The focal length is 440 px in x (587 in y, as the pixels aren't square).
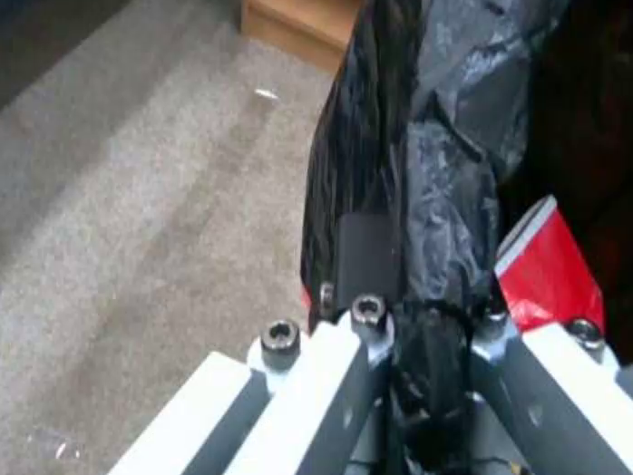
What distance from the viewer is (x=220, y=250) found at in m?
0.64

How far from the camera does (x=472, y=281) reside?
0.299 feet

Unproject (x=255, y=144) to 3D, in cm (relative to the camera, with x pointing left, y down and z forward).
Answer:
(10.3, -12.0, 76.0)

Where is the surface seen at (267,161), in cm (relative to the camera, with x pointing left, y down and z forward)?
(8.0, -9.6, 74.5)

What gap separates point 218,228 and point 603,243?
510mm

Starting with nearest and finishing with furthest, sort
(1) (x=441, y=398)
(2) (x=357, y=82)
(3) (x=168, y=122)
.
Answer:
1. (1) (x=441, y=398)
2. (2) (x=357, y=82)
3. (3) (x=168, y=122)

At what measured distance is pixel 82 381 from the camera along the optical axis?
511mm

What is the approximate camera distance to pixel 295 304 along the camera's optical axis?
61.3 cm

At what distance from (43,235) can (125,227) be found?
9.5 cm

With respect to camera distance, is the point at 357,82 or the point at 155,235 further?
the point at 155,235

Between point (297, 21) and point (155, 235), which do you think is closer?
point (155, 235)

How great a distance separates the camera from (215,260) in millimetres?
626

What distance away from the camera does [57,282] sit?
22.34 inches

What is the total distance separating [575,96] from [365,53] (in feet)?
0.53

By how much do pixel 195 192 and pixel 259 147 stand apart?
132 mm

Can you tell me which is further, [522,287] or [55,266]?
[55,266]

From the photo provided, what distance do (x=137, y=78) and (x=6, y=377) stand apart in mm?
432

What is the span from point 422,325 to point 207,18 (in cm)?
94.8

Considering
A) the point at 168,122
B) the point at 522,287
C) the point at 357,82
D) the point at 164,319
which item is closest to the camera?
the point at 357,82

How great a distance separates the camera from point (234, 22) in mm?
944

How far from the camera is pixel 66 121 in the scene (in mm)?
709

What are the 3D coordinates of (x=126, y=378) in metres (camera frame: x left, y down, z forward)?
(0.210, 0.117, 0.520)

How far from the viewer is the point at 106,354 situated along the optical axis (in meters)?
0.53
